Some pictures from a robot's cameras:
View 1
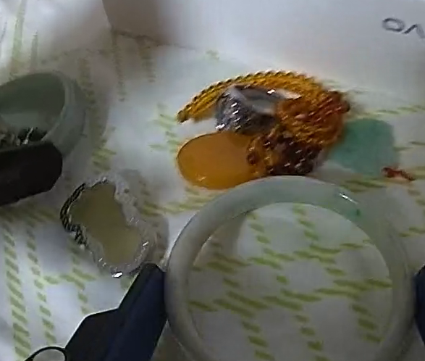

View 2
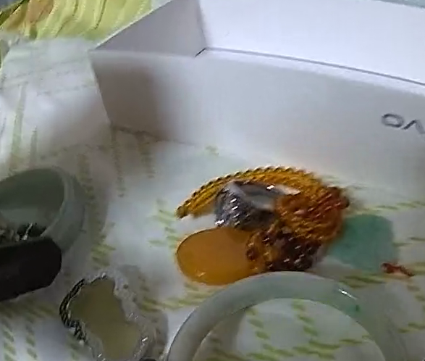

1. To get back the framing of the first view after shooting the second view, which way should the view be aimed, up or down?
Down.
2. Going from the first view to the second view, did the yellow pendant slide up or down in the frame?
Down.
